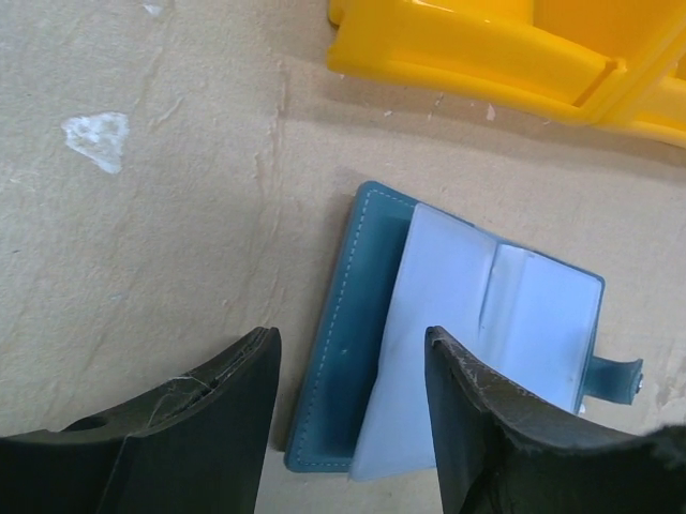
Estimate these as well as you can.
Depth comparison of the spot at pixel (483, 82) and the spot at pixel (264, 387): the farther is the spot at pixel (483, 82).
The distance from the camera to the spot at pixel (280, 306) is 6.4 inches.
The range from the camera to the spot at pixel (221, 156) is 5.9 inches.
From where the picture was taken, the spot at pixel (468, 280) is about 7.4 inches away.
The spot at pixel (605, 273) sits 9.5 inches from the camera.
